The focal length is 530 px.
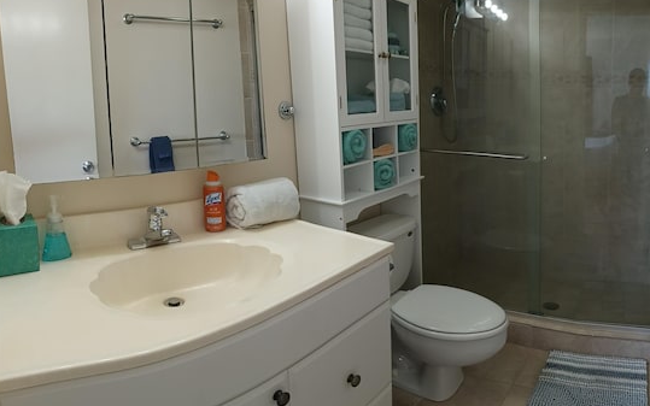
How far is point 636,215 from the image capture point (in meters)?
2.92

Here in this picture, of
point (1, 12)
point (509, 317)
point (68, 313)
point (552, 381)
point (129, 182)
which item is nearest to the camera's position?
point (68, 313)

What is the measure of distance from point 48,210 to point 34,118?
24 centimetres

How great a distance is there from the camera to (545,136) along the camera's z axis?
3.01 m

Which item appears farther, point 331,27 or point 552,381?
point 552,381

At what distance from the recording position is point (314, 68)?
1810 millimetres

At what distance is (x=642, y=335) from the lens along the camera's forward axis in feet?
7.74

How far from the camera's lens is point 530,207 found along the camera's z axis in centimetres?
291

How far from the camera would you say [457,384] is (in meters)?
2.19

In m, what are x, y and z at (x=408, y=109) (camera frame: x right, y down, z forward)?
(0.34, -0.38, 2.16)

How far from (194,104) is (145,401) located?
37.6 inches

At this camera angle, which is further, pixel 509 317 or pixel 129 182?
pixel 509 317

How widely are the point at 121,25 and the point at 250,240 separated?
2.25 feet

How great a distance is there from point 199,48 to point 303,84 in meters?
0.39

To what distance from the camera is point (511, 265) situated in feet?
9.79

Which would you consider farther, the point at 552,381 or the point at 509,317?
the point at 509,317

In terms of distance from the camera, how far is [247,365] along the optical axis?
1.06 meters

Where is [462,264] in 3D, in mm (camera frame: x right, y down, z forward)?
(804, 359, 3083)

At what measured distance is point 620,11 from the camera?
2.82 metres

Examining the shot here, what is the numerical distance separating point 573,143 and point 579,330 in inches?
43.8

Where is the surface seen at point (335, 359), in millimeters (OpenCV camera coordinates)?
(27, 386, 1309)

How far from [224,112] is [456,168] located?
5.53 ft

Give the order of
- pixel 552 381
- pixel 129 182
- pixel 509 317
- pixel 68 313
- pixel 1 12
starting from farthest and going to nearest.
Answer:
pixel 509 317
pixel 552 381
pixel 129 182
pixel 1 12
pixel 68 313
